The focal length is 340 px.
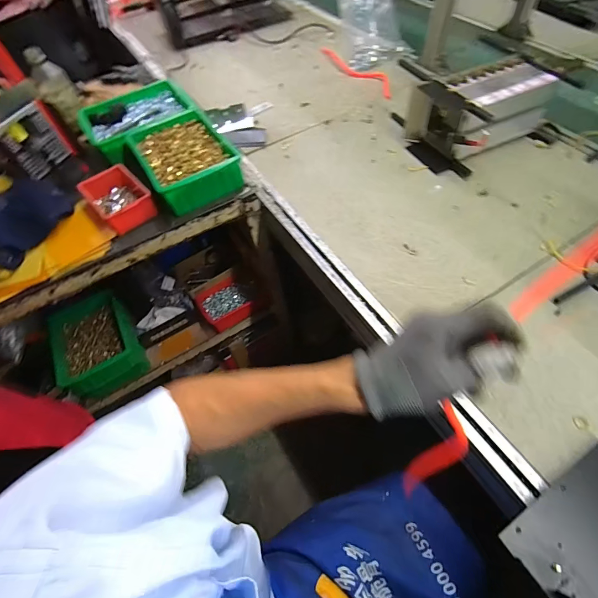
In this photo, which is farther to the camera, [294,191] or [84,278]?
[294,191]

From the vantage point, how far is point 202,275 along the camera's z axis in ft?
3.668

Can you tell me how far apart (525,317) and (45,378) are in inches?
41.29

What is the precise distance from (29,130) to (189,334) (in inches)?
23.19

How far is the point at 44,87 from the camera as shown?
0.818 metres

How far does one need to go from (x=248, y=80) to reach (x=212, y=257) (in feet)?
1.764

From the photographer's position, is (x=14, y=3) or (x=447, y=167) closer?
(x=447, y=167)

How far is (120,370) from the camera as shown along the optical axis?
0.859 meters

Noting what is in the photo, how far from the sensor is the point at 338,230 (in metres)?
0.668

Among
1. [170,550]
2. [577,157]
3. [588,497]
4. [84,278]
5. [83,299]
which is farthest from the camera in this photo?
[83,299]

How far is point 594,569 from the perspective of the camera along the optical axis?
346 mm

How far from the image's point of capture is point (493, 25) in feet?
3.500

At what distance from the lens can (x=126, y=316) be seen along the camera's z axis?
910 millimetres

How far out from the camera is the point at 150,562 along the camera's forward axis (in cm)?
17.7

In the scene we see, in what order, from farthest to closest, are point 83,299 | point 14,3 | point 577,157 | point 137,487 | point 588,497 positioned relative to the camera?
point 14,3 > point 83,299 > point 577,157 > point 588,497 > point 137,487

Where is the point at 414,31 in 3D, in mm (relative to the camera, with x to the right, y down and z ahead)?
(329, -758, 978)

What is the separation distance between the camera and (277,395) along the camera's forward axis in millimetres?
324

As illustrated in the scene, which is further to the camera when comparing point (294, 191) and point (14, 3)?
point (14, 3)

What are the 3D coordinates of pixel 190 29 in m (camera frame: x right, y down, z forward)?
(-0.392, -0.973, 1.258)

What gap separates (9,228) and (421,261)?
30.14 inches

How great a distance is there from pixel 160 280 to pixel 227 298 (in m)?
0.205

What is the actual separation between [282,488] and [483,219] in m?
0.968

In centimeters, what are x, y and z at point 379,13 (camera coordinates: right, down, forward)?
(23.1, -81.1, 98.2)
